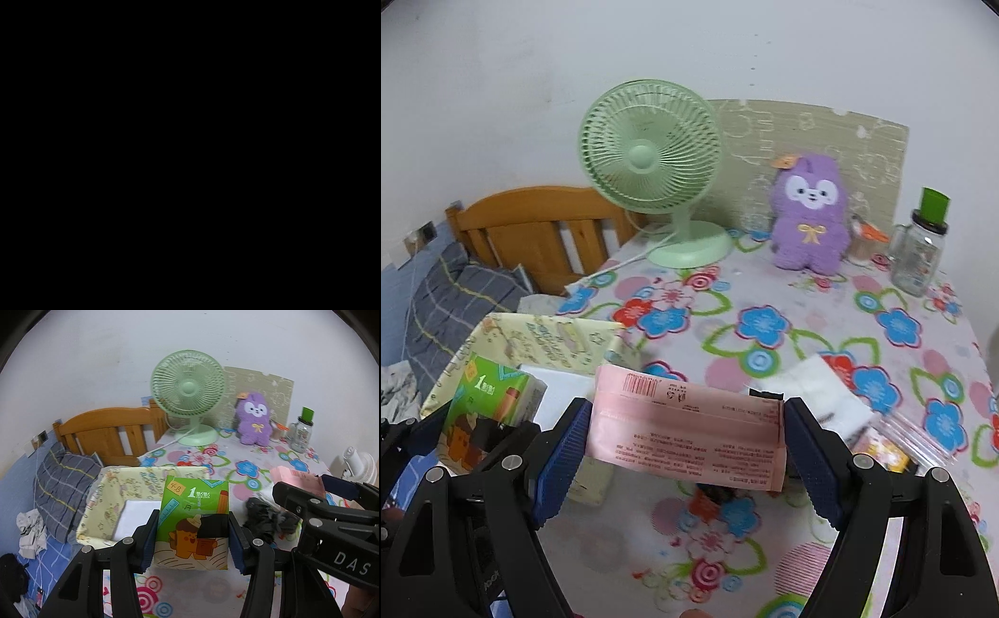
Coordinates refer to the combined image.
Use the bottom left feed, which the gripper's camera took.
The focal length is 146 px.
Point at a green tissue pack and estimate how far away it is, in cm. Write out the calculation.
Pixel: (193, 518)
Endpoints: (158, 520), (227, 527)
Span in pixels = √((227 − 158)² + (527 − 520)²) = 69 px
Actual span ≈ 4.9 cm
Distance from the camera = focal length × actual span ÷ span in pixels = 146 × 4.9 ÷ 69 = 10.4 cm
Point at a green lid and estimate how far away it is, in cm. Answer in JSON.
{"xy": [307, 414], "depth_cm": 37.9}
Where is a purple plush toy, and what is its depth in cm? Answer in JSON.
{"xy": [255, 421], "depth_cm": 46.6}
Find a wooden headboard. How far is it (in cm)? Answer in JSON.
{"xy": [107, 433], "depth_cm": 70.6}
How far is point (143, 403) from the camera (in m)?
0.602
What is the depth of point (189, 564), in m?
0.083
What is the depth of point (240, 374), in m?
0.459
